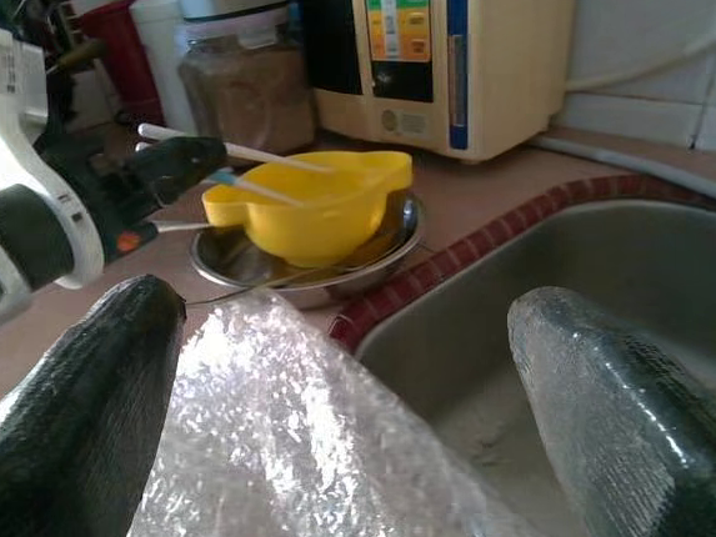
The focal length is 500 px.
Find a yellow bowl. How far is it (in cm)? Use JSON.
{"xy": [316, 234], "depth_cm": 30.8}
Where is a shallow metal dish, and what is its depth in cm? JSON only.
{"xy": [224, 255], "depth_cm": 35.9}
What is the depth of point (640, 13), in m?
0.41
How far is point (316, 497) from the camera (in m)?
0.17
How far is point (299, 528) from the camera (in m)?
0.16
